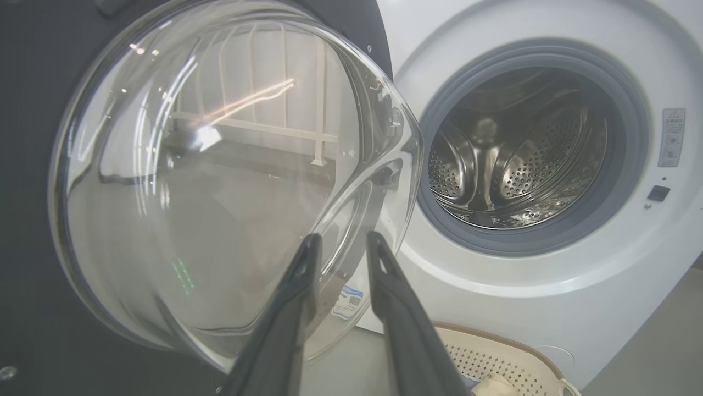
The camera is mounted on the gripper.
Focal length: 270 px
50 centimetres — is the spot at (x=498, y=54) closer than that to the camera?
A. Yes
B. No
A
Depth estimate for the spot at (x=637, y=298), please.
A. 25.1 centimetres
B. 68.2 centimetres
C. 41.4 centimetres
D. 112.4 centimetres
C
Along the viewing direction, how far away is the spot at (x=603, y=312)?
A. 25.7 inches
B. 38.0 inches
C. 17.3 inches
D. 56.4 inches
C
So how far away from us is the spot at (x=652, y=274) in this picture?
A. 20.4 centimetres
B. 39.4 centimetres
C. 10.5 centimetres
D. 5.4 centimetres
B
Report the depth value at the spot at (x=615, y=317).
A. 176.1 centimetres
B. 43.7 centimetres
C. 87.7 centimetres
B
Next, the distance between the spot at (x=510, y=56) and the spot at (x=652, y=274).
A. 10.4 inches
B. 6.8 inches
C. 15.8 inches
C
